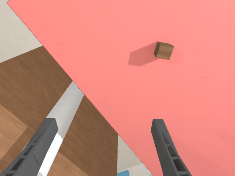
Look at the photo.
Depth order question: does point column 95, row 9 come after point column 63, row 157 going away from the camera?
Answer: no
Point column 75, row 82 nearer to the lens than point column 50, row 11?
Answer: no
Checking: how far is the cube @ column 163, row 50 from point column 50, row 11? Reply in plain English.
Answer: My estimate is 162mm.
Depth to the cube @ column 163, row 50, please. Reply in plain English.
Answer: 184mm, roughly.
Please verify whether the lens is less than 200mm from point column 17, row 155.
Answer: no
